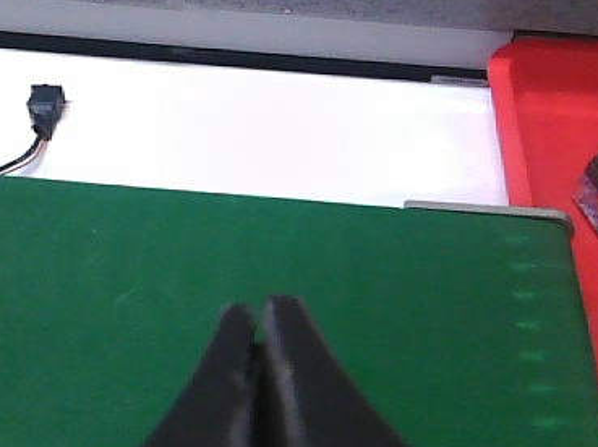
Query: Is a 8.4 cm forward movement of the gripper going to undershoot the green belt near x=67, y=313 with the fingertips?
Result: Yes.
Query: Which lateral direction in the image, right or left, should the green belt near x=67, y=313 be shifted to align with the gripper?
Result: Right.
